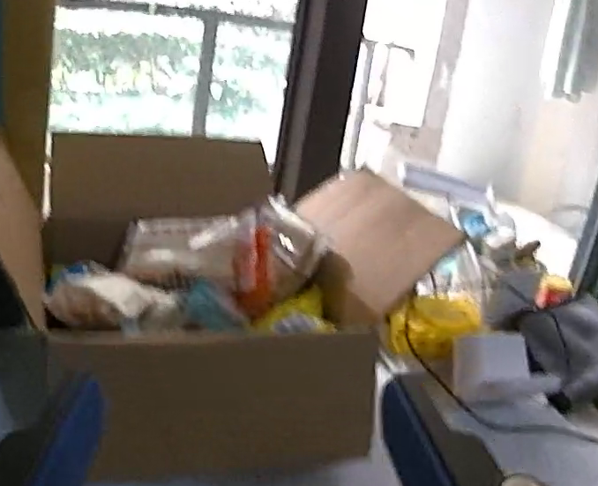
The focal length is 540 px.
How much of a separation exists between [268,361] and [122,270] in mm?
190

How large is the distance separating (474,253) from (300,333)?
0.351 meters

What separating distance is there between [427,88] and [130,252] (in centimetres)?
214.9

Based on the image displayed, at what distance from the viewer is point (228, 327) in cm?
47.8

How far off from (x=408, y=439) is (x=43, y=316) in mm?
335

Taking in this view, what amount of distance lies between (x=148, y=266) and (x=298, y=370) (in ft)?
0.604

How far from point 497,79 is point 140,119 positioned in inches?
59.71

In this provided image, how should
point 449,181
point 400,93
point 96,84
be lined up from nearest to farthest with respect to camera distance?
1. point 449,181
2. point 96,84
3. point 400,93

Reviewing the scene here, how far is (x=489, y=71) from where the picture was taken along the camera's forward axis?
223.8 centimetres

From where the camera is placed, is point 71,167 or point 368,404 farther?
point 71,167

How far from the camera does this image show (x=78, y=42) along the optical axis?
1.706m

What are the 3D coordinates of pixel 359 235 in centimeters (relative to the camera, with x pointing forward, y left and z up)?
(54.8, -6.1, 0.7)

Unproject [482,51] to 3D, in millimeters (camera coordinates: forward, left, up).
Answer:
(2235, -842, 850)

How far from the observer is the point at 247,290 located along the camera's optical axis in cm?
51.2

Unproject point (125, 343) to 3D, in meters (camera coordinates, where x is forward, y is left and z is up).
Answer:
(0.350, 0.117, -0.068)

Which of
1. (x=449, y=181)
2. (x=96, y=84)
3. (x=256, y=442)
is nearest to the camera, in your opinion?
(x=256, y=442)

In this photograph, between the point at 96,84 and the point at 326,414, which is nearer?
the point at 326,414

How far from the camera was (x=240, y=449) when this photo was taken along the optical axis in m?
0.407

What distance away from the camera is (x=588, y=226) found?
1179 millimetres

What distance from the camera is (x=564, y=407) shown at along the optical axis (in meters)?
0.566

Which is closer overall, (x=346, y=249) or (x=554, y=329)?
(x=346, y=249)

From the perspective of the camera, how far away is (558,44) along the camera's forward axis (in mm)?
1640

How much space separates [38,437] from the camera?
0.086 metres
